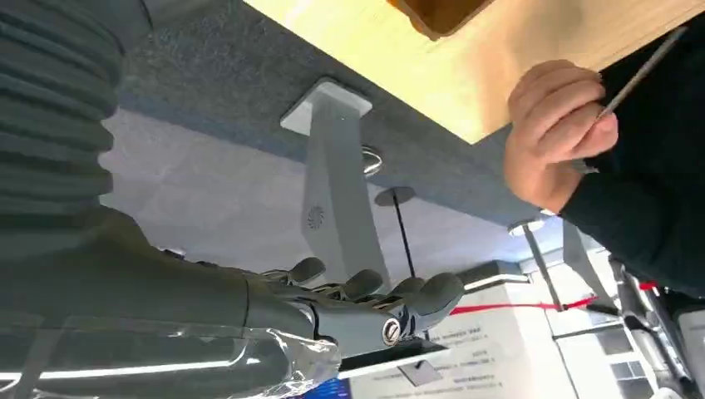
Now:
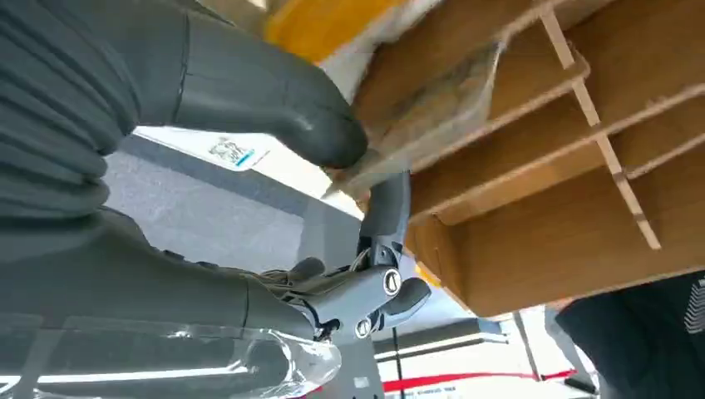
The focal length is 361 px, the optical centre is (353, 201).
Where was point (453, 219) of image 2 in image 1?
out of view
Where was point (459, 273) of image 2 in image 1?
[415, 0]
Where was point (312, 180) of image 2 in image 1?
out of view
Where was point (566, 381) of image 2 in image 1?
[589, 307]
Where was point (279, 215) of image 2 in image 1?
[285, 164]
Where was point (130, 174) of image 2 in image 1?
[130, 132]
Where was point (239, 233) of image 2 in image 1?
[248, 187]
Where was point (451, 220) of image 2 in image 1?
out of view
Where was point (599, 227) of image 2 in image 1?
out of view
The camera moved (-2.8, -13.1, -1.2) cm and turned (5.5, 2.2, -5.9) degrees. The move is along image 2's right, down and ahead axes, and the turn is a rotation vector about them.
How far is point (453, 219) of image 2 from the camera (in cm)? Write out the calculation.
In image 1: out of view, so can't triangulate
Estimated depth: about 23.1 cm
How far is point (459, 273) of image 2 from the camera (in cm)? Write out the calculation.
In image 1: (415, 0)
Lens distortion: small
With the camera's turn undone = (415, 0) rotated by (-5.5, -2.2, 5.9) degrees = (416, 51)
Disparity in y = 51 - 273 = -222 px
Pixels from centre = 51 - 201 = -150 px
Depth = (focal length * move down - pixels from centre * move ahead) / disparity = (361 * (-13.1) - (-150) * (-1.2)) / (-222) = (-4729.1 - 180) / (-222) = -4909.1 / (-222) = 22.1 cm
